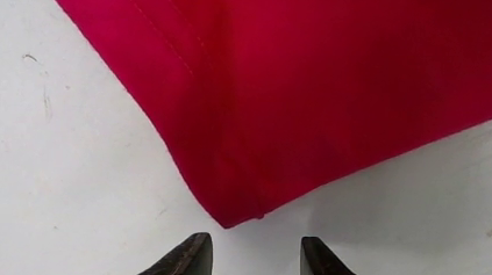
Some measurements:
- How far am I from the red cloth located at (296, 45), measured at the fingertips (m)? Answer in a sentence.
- From the end effector fingertips to the red cloth it is 0.064 m.
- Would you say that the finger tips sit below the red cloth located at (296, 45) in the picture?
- Yes.
